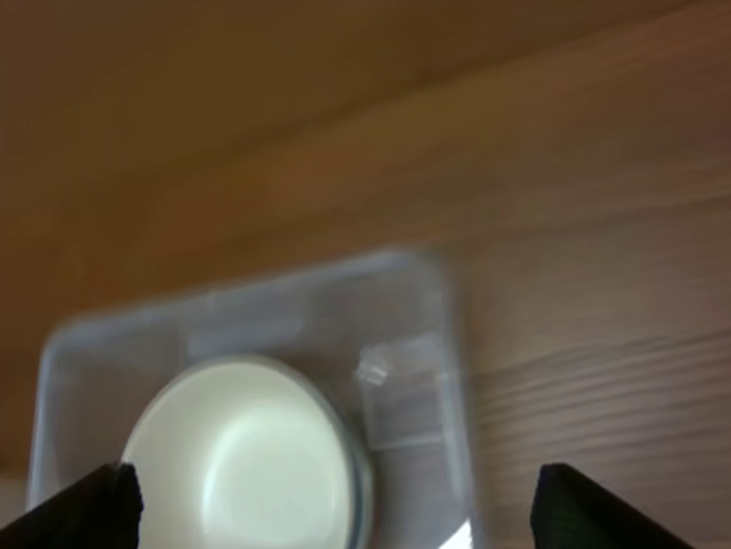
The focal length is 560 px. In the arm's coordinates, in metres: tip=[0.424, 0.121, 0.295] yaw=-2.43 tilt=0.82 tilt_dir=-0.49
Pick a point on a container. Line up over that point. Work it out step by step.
Container: at (350, 319)
Going straight down, the gripper lands at: (495, 481)
Error right in the picture ~ -0.100 m
Error up in the picture ~ 0.120 m
Picture right, in the arm's axes = (cos(yaw), sin(yaw)) = (cos(-2.43), sin(-2.43)) = (-0.757, -0.653)
Picture up, in the arm's axes = (-sin(yaw), cos(yaw)) = (0.653, -0.757)
Move = error right * picture right + error up * picture up = -0.100 * (-0.757, -0.653) + 0.120 * (0.653, -0.757) = (0.154, -0.026) m
Goal = tip + move = (0.424, 0.121) + (0.154, -0.026) = (0.578, 0.095) m
Length of the move = sqrt(0.154**2 + (-0.026)**2) = 0.156 m
Already lined up (within 0.02 m)? 0.156 >= 0.02, so no
